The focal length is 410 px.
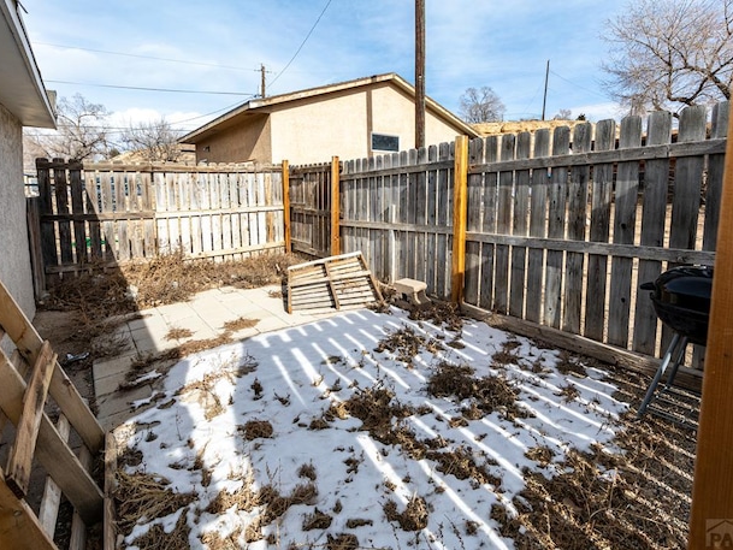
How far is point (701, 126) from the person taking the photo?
2.84 m

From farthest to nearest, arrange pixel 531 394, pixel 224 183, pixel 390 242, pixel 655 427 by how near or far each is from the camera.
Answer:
pixel 224 183 > pixel 390 242 > pixel 531 394 > pixel 655 427

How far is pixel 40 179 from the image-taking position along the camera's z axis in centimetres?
648

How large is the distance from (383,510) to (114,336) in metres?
4.08

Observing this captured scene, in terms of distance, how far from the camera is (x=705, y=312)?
2256 mm

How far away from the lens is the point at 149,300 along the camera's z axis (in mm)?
6076

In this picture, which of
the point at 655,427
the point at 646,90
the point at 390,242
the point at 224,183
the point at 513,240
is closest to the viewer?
the point at 655,427

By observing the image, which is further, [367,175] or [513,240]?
[367,175]

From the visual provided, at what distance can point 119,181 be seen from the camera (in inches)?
278

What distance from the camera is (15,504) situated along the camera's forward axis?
54.8 inches

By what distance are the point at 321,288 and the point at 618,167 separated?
3735 millimetres

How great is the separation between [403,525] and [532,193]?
3203 millimetres

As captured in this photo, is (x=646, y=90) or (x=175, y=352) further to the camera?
(x=646, y=90)

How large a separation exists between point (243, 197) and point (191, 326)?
157 inches

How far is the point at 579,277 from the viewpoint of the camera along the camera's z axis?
3689 mm

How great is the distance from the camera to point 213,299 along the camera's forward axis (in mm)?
6307

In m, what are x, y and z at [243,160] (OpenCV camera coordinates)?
(-3.19, -2.97, 10.77)

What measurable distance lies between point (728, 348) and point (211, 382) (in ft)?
11.3

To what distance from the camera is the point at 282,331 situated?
4723 mm

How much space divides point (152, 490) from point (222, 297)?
4.39 meters

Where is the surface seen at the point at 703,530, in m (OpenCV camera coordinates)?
(0.60, 0.45, 0.73)

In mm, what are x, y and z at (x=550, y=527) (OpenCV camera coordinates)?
(836, 1147, 1877)

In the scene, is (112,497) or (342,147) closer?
(112,497)
